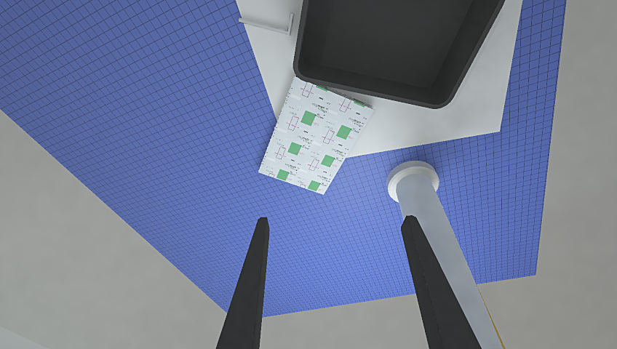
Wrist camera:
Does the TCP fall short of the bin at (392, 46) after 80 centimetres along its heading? no
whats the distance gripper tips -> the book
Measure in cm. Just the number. 37.0
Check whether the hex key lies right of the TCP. no
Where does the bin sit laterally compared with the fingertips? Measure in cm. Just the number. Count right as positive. 10.6
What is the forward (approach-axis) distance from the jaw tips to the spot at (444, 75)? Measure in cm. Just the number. 29.5
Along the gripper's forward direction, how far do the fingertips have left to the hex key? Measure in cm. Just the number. 34.0
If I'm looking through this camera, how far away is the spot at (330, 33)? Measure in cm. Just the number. 38.6
